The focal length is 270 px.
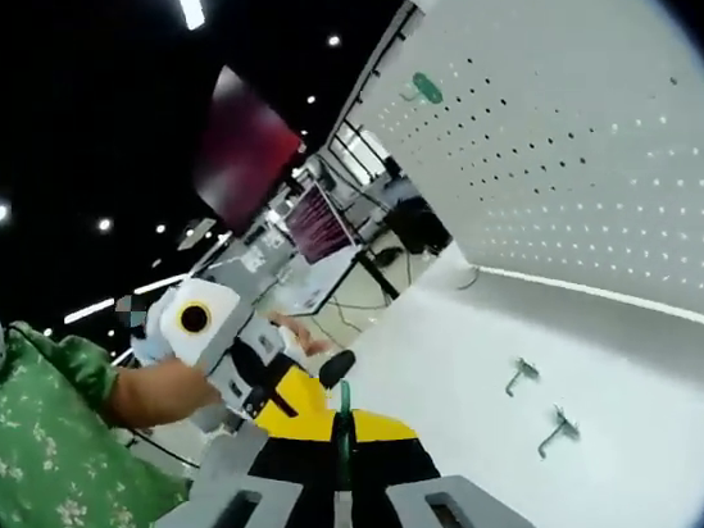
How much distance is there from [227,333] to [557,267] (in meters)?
0.40

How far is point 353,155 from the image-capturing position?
561.7 cm

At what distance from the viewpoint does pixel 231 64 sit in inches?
20.67

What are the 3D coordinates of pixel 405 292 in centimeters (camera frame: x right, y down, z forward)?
(13.1, 6.9, 64.9)

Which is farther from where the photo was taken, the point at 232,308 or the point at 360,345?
the point at 360,345

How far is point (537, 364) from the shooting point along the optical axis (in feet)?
0.82

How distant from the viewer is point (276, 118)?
1.880 ft

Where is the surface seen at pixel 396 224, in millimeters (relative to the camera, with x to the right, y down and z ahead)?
(452, -397, 2696)

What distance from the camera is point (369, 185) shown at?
17.145 feet

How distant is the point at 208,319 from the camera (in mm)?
191

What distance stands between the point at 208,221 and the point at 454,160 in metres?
5.45

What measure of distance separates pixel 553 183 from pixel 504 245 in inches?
6.58

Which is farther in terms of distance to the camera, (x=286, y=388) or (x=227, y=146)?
(x=227, y=146)

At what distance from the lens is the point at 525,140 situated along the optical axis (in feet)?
0.70

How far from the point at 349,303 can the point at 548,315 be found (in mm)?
2979

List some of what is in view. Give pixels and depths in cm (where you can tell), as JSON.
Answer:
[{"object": "desk", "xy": [468, 353], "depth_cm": 35.2}, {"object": "hook", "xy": [343, 432]}]

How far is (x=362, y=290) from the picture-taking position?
10.721 feet

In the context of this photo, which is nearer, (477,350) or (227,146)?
(477,350)
